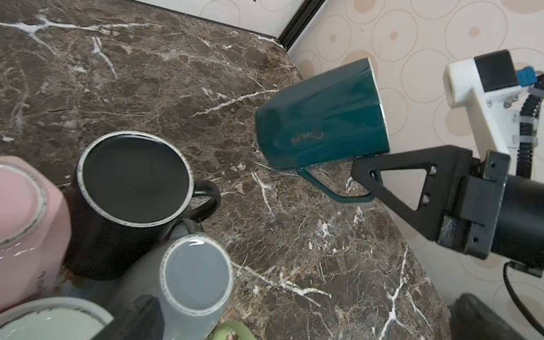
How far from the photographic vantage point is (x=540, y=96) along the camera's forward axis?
0.202m

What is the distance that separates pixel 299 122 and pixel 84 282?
0.716 feet

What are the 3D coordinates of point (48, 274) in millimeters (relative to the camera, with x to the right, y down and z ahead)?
(-132, 58, 201)

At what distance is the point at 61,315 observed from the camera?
0.187m

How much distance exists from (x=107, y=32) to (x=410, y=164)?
0.435 m

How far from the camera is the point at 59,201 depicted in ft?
0.622

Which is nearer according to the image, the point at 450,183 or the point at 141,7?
the point at 450,183

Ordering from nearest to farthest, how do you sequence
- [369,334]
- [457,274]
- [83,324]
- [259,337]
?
[83,324]
[259,337]
[369,334]
[457,274]

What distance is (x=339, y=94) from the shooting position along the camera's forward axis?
22.7 centimetres

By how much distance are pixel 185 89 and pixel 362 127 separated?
1.043 feet

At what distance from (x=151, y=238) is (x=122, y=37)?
330 mm

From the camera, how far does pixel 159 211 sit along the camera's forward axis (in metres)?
0.232

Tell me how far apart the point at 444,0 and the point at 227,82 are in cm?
44.7

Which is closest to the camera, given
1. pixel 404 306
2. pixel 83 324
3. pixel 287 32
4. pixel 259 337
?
pixel 83 324

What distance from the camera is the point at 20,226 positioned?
173mm

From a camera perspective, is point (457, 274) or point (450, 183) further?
point (457, 274)

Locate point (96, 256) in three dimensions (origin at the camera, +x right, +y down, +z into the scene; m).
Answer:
(-0.128, 0.058, 0.243)

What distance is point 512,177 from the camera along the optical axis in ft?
0.631

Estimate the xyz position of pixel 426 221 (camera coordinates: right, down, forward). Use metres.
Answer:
(0.113, 0.035, 0.207)

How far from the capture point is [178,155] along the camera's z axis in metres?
0.265

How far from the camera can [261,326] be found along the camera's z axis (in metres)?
0.338

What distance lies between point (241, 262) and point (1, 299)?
0.217 meters

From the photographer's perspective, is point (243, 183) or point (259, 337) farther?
point (243, 183)
